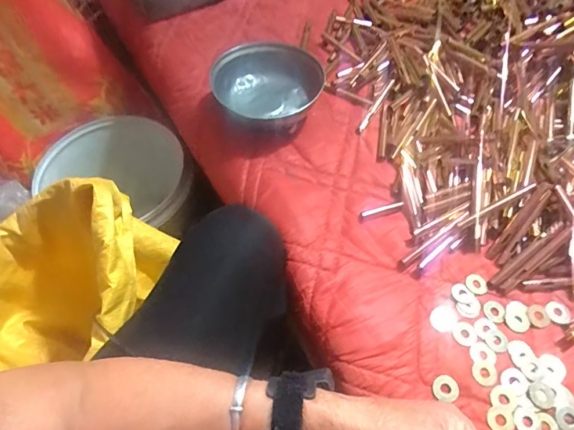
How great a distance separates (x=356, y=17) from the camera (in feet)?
2.149

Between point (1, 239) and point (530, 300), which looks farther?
point (1, 239)

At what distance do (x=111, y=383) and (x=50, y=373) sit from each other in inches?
1.75

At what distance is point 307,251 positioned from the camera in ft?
1.390

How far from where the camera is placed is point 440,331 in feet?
1.249

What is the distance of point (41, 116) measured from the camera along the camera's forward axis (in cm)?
79.6

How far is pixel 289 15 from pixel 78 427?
61.9 cm

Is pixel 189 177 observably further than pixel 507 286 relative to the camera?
Yes

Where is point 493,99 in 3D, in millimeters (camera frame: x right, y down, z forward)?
(272, -152, 529)

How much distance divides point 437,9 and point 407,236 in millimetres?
422

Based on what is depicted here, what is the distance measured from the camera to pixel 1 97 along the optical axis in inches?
28.89

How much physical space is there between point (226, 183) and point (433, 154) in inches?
10.76

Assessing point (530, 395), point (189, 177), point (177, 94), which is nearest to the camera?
point (530, 395)

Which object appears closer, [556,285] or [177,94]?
[556,285]

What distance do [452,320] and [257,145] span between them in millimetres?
299

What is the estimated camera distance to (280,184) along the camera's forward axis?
474 mm

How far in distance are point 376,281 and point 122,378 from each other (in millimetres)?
245

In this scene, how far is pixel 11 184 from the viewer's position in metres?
0.776

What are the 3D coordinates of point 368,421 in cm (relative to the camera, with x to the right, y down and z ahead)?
(5.5, 13.9, 27.0)

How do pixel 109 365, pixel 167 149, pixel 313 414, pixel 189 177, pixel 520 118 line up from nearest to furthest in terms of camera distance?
pixel 313 414 < pixel 109 365 < pixel 520 118 < pixel 189 177 < pixel 167 149

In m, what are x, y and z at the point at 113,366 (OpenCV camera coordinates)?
(-0.132, 0.116, 0.307)

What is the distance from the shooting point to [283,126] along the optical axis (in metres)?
0.496

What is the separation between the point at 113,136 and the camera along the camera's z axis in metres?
0.834
